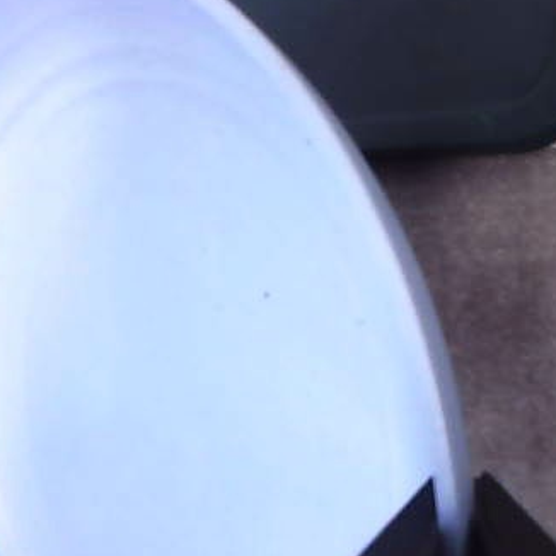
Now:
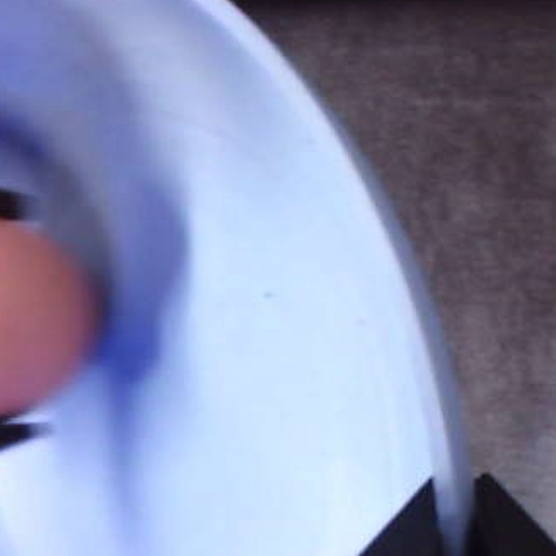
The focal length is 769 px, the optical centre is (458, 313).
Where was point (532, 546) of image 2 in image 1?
on the gripper
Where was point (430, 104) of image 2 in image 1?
hidden
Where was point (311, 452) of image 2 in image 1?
out of view
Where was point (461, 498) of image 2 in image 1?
on the gripper
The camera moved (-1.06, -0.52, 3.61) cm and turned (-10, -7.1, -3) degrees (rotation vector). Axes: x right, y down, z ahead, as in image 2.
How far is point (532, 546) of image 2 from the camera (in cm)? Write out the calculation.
Same point in image 1: it moves with the camera, so can't triangulate
Depth by eye ≈ 9.7 cm
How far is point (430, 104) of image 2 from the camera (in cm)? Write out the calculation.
Same point in image 1: hidden, so can't triangulate
Depth by eye ≈ 20.9 cm
